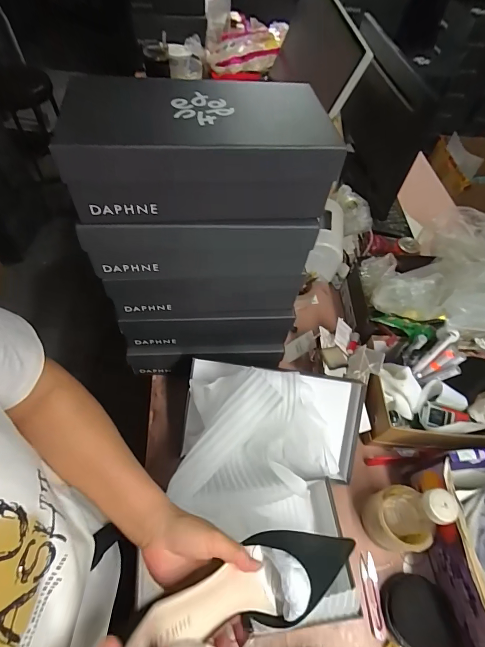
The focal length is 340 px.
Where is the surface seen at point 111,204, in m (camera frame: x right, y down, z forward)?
(-0.144, -0.131, 0.381)

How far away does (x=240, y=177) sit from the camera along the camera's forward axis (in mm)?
380

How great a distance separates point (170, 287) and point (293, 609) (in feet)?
1.357

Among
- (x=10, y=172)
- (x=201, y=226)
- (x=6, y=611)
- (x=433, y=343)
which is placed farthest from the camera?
(x=10, y=172)

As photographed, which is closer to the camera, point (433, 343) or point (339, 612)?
point (339, 612)

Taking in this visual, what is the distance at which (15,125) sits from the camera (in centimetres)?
164.1

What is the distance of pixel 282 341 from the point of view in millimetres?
672

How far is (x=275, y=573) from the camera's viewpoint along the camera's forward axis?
376mm

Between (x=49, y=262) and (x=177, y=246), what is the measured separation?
142.0cm

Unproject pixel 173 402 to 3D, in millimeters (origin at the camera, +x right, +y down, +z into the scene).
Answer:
(-144, 165, 714)

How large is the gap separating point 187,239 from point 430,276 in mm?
554

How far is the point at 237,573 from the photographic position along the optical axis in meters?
0.361

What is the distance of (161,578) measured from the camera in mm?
353

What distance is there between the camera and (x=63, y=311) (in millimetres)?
1631

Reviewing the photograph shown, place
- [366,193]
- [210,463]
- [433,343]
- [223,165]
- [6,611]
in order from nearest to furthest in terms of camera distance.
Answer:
[6,611]
[223,165]
[210,463]
[433,343]
[366,193]

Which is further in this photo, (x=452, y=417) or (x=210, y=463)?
(x=452, y=417)

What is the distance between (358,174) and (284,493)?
2.973ft

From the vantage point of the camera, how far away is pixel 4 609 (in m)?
0.227

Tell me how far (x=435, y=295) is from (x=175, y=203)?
54.3cm

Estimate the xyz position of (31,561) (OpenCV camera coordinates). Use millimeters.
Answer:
(-155, 174, 252)

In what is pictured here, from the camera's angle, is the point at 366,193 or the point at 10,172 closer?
the point at 366,193

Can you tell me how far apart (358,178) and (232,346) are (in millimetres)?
699

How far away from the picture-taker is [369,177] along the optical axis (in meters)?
1.008
